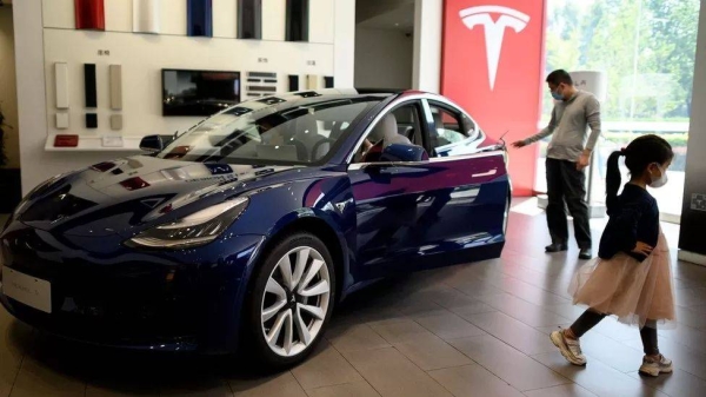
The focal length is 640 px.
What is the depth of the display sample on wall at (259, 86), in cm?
737.9
